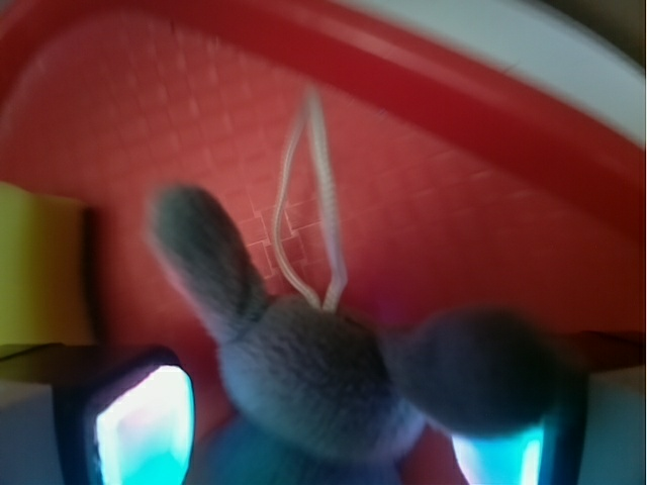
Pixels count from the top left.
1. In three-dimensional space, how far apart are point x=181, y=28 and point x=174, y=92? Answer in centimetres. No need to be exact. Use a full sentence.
The distance of point x=181, y=28 from point x=174, y=92 is about 2 cm.
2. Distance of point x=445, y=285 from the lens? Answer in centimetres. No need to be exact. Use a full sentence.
Seen from the camera, point x=445, y=285 lies at a depth of 8 cm.
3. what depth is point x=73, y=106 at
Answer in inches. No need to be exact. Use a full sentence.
The z-distance from the camera to point x=73, y=106 is 4 in.
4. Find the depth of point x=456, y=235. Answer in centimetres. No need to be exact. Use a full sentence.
Point x=456, y=235 appears at a camera distance of 9 cm.
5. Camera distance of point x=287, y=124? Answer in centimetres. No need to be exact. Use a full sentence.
Point x=287, y=124 has a depth from the camera of 9 cm.
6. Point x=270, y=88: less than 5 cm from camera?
Nope
